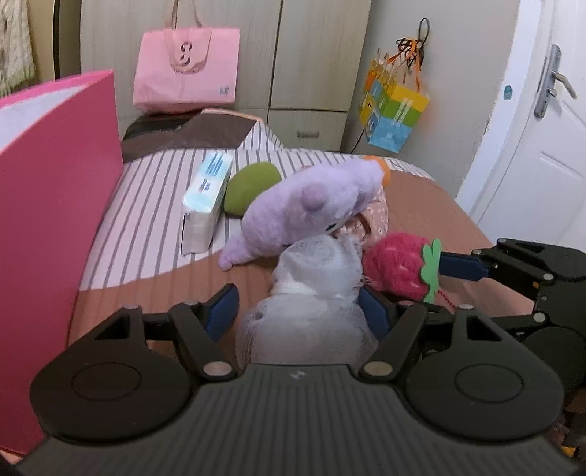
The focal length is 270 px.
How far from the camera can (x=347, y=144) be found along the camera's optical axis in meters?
1.170

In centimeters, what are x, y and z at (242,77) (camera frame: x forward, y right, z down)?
(84.2, -18.6, -52.1)

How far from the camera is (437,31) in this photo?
0.543 m

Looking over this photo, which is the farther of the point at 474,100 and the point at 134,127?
the point at 134,127

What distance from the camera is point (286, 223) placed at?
0.149m

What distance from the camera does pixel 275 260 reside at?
0.194 meters

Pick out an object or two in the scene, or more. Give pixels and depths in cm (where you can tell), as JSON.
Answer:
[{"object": "green cushion", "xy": [251, 189]}, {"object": "white mesh bath pouf", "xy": [311, 297]}, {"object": "tissue pack", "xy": [207, 200], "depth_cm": 17.1}, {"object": "purple plush doll", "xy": [304, 212], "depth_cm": 14.0}, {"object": "pink box", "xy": [55, 220]}, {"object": "brown bedspread", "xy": [154, 293], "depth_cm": 15.4}]

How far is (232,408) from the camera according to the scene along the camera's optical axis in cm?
4.5

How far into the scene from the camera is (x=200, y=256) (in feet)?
0.611

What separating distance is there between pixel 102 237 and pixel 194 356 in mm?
173

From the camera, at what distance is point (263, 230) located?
15.7 cm

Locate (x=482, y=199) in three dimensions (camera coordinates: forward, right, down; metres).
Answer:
(0.607, 0.500, -0.073)

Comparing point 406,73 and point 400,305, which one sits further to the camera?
point 406,73

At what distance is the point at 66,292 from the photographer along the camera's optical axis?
121 millimetres

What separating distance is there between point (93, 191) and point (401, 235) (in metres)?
0.236

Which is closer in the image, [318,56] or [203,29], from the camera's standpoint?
[203,29]

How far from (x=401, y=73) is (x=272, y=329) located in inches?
30.79

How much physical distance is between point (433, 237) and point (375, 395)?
9.32 inches
